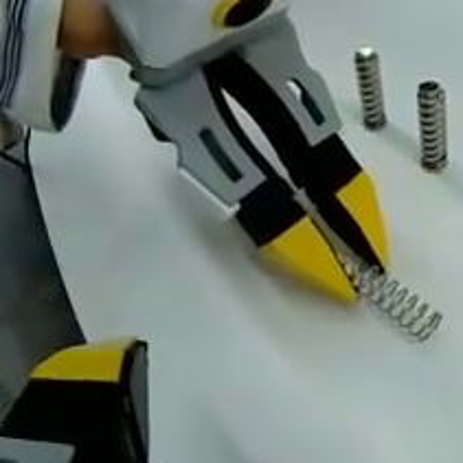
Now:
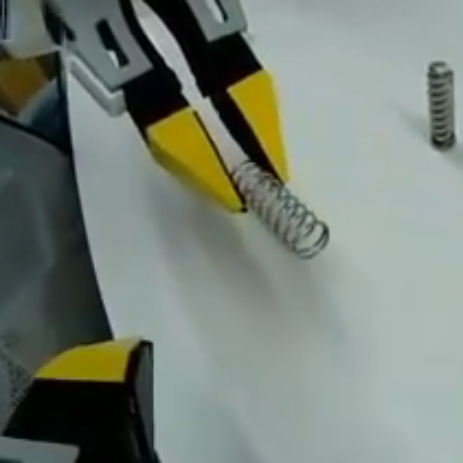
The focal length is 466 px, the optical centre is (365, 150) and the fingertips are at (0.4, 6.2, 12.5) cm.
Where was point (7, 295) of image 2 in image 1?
out of view
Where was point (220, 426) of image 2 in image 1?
[208, 427]
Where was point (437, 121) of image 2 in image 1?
[368, 103]
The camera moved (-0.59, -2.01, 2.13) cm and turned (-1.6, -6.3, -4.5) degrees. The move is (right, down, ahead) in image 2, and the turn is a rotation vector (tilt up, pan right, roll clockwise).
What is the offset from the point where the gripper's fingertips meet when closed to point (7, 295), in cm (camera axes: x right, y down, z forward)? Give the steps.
Match in image 1: out of view, so can't triangulate
Depth by eye ≈ 22.0 cm
Right of the camera ≈ -22.6 cm
Down from the camera ≈ 9.1 cm
Offset = (right, down, depth) − fingertips = (-22.6, 9.1, 22.0) − (0.4, 6.2, 12.5) = (-23.0, 2.9, 9.5) cm
Between the fingers? no
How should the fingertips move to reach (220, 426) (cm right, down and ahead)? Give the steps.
Match in image 1: (208, 427)
Lens distortion: too large to triangulate
Depth by eye ≈ 18.1 cm
Right of the camera ≈ -6.7 cm
Down from the camera ≈ 12.8 cm
Offset = (right, down, depth) − fingertips = (-6.7, 12.8, 18.1) − (0.4, 6.2, 12.5) = (-7.1, 6.6, 5.6) cm
Between the fingers? no
